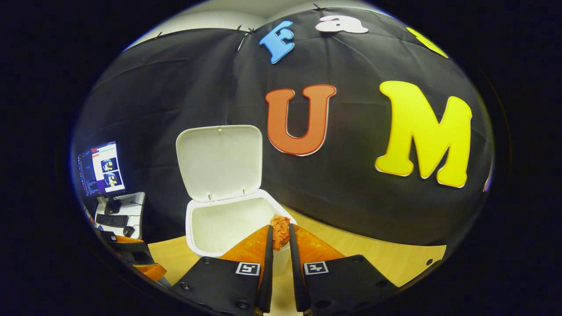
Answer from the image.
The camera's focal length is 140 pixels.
Prompt: Camera-to-surface at column 214, row 103 range? Spell it out.
Response: sixty-three centimetres

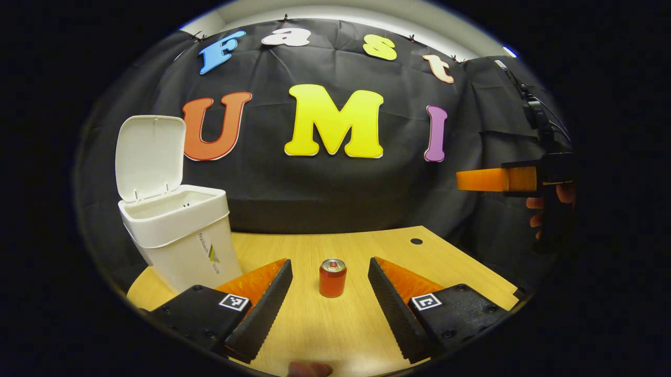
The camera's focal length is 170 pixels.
Prompt: Camera-to-small red pop can at column 333, row 277 range? Spell it out.
Response: thirty centimetres

